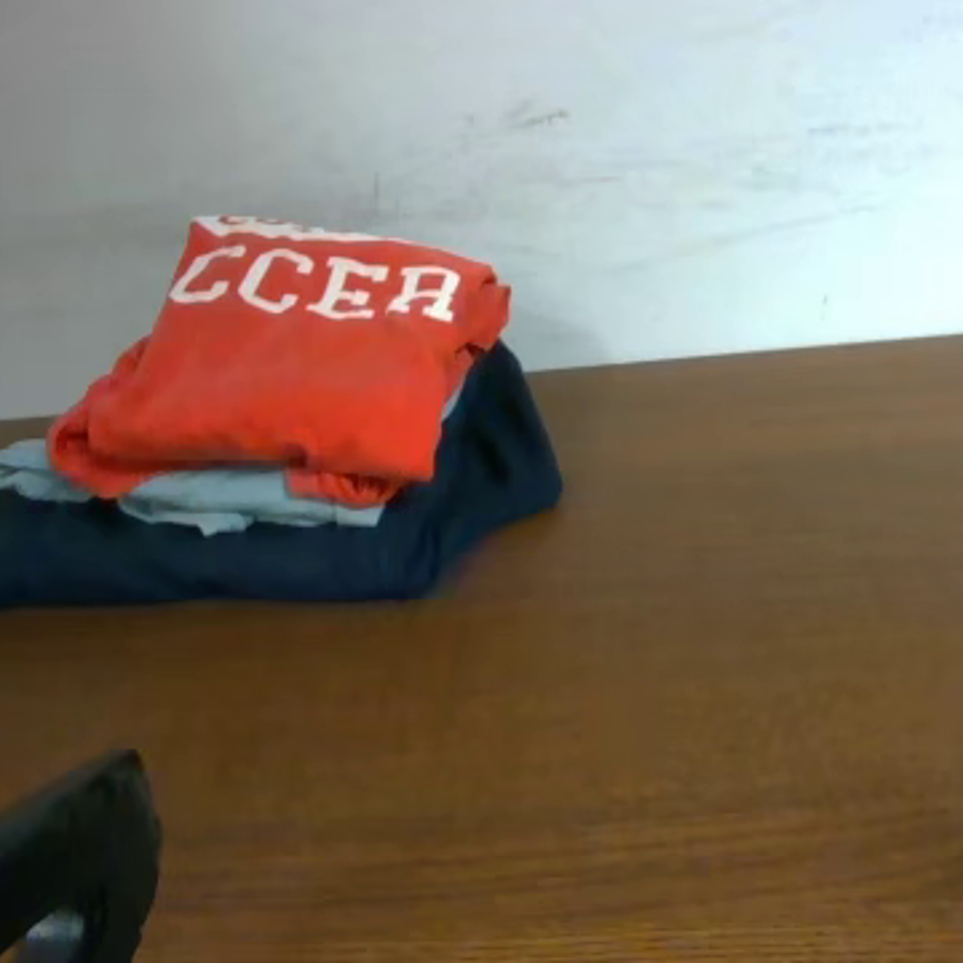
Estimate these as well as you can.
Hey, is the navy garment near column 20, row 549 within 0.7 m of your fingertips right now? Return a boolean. True
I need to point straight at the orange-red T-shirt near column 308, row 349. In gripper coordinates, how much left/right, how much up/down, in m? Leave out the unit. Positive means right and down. -0.13, 0.05
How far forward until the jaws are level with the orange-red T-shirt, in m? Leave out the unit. 0.33
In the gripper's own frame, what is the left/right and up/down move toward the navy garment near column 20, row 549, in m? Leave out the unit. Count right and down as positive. -0.27, 0.14
